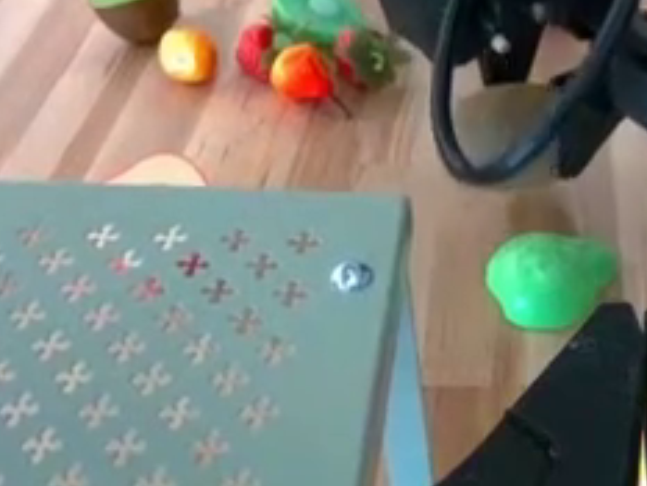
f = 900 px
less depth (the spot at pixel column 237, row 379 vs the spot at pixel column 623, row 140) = spot at pixel column 237, row 379
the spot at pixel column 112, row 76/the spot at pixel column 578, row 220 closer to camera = spot at pixel column 578, row 220
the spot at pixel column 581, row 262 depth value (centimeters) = 38.7
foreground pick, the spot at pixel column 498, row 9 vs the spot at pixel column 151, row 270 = spot at pixel column 151, row 270
